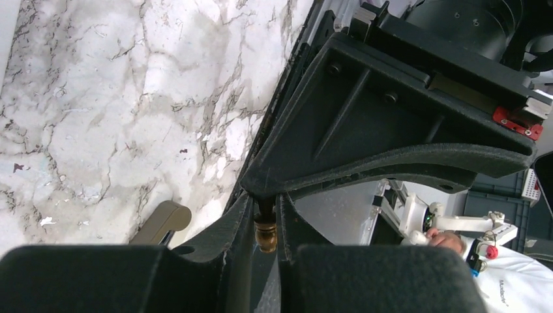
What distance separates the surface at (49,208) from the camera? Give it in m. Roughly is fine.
I'd estimate 0.22 m.
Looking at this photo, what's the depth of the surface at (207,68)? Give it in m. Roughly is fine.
I'd say 0.32 m.
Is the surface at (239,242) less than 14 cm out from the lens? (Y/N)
Y
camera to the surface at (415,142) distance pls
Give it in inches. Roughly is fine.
It's 5 in away.
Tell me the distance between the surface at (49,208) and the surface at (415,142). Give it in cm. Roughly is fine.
They're about 26 cm apart.
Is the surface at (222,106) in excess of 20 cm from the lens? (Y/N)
Y
